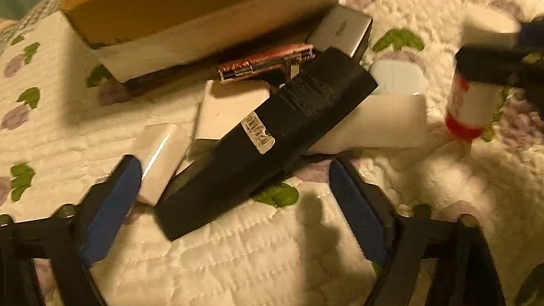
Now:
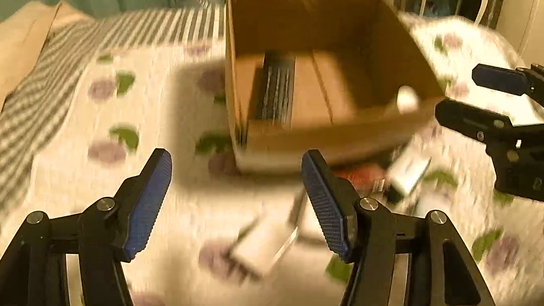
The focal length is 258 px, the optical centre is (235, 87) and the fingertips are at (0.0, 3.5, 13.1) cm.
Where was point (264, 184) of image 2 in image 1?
[160, 100]
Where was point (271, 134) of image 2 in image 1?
out of view
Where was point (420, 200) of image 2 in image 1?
[374, 65]
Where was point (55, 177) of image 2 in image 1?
out of view
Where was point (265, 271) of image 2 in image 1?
[158, 196]
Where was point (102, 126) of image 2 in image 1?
[12, 97]
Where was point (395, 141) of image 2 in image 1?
[316, 4]
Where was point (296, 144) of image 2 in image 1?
[148, 18]
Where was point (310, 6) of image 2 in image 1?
out of view
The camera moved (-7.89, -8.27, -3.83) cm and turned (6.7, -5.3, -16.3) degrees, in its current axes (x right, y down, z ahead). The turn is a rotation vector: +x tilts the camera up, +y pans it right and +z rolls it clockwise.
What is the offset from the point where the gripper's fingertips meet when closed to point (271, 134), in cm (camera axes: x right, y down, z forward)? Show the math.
In image 1: out of view, so can't triangulate
Depth ≈ 18.0 cm
Right of the camera = (x - centre x) × depth / focal length = (271 - 235) × 18.0 / 258 = 2.5 cm
Down from the camera = (y - centre y) × depth / focal length = (134 - 87) × 18.0 / 258 = 3.3 cm
From the fingertips = (right, down, depth) - fingertips = (2.5, 3.3, 18.0) - (0.0, 3.5, 13.1) = (2.5, -0.2, 4.9) cm
If I closed now, would that point be between the fingertips? no
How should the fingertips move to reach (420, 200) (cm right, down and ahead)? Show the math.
In image 1: (374, 65)
Lens distortion: too large to triangulate
Depth ≈ 20.2 cm
Right of the camera ≈ 19.7 cm
Down from the camera ≈ 11.9 cm
From the fingertips = (right, down, depth) - fingertips = (19.7, 11.9, 20.2) - (0.0, 3.5, 13.1) = (19.7, 8.4, 7.1) cm
If I closed now, would that point be between the fingertips? no
